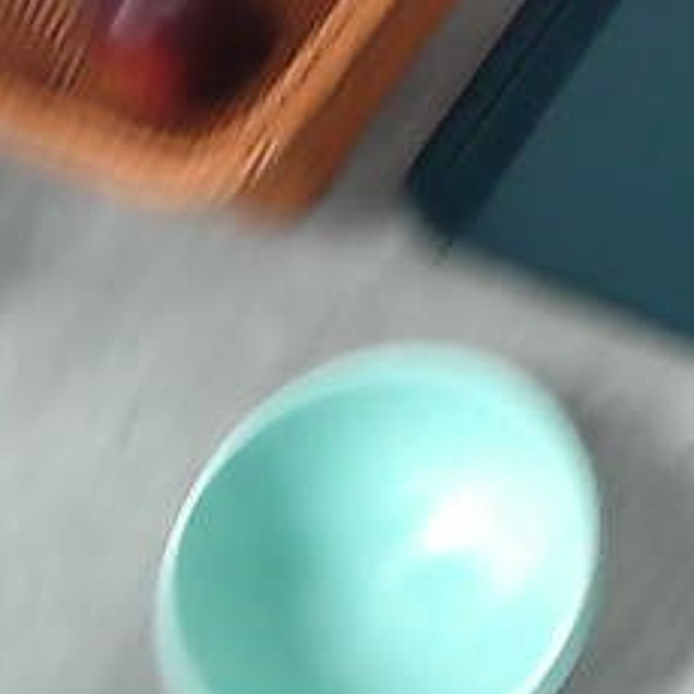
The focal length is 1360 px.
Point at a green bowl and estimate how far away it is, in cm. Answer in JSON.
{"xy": [381, 562], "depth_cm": 40.7}
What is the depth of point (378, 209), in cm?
48.0
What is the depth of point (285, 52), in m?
0.515
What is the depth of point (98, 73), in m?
0.543
